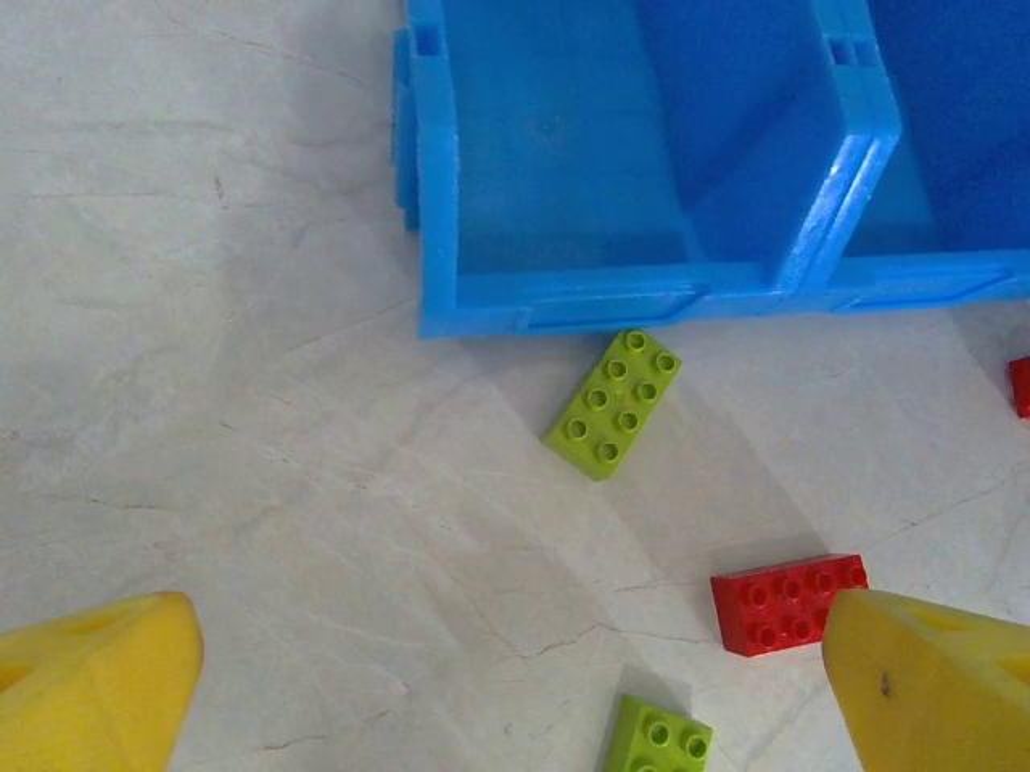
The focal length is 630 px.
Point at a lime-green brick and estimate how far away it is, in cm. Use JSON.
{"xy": [615, 404], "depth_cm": 27.0}
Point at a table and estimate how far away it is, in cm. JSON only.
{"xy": [243, 418], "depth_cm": 25.8}
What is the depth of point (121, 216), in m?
0.268
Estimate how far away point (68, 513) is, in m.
0.238
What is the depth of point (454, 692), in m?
0.249
